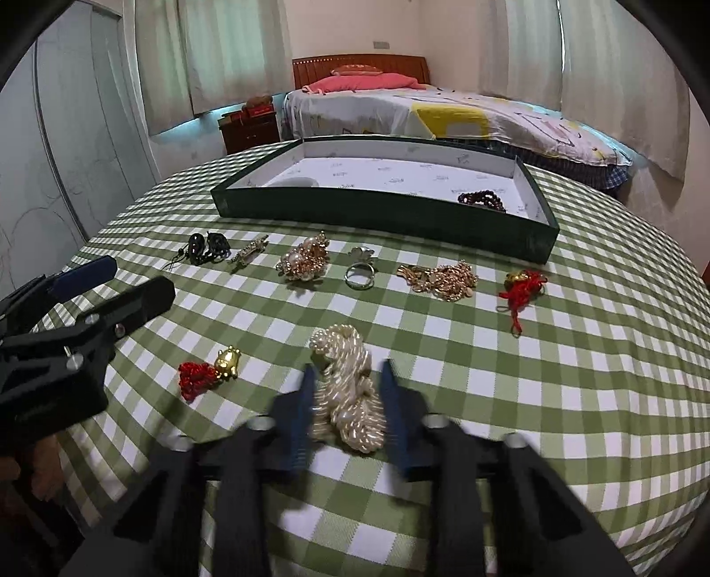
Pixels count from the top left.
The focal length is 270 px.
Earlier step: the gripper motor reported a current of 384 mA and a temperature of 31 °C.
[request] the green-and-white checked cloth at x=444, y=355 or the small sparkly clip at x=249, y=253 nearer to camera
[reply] The green-and-white checked cloth.
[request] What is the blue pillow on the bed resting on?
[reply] The pillow is red or pink, not blue; it rests on the bed.
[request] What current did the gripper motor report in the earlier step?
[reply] The gripper motor reported a current of 384 mA.
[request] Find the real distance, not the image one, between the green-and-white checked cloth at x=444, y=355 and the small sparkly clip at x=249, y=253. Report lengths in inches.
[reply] ~6.6 inches.
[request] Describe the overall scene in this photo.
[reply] A table with a checked cloth stands in a bedroom, with small pieces of jewellery and trinkets laid out in front of a shallow open box. Dark gripper jaws reach in from the bottom towards a bundle of pearly strands. A bed, curtains and sliding doors are visible in the background.
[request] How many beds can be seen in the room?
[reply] Just one
